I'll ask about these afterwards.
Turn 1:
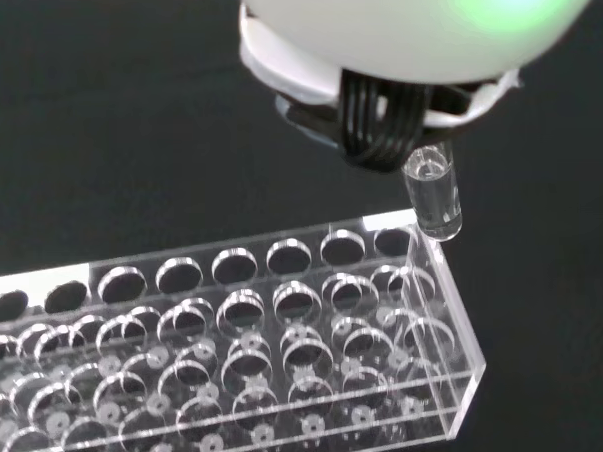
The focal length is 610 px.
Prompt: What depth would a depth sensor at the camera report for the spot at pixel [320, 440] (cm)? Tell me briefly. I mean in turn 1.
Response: 28.9 centimeters from the camera.

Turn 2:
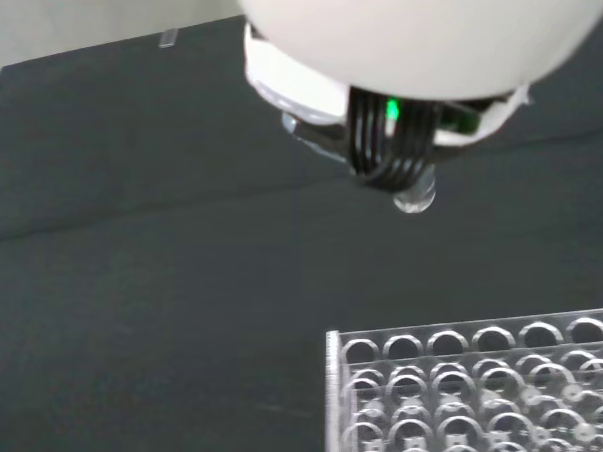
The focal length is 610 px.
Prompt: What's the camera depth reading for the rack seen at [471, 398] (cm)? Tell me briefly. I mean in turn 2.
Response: 38.0 centimeters from the camera.

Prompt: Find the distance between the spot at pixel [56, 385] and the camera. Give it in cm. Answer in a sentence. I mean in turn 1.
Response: Its depth is about 30.8 centimeters.

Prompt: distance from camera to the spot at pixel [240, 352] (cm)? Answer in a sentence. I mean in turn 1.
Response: The camera is 31.0 centimeters from the spot at pixel [240, 352].

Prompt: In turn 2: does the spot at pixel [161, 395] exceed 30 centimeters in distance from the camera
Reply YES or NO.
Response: YES

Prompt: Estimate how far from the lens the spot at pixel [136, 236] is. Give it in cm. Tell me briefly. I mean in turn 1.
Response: Close to 37.1 centimeters.

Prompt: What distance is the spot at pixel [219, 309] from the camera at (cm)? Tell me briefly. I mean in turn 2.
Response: Looks like 47.1 centimeters.

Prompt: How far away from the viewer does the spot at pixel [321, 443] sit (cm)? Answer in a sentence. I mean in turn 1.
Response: It's 28.8 centimeters away.

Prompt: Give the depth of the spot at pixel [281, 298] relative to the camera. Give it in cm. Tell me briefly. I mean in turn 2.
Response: Roughly 46.6 centimeters.

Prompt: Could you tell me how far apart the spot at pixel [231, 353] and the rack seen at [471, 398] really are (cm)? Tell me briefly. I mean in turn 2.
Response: 16.9 centimeters

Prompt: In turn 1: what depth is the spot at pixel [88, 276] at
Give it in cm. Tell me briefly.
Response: Estimated at 27.0 centimeters.

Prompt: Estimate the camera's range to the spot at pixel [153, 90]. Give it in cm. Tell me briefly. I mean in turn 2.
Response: Estimated at 70.3 centimeters.

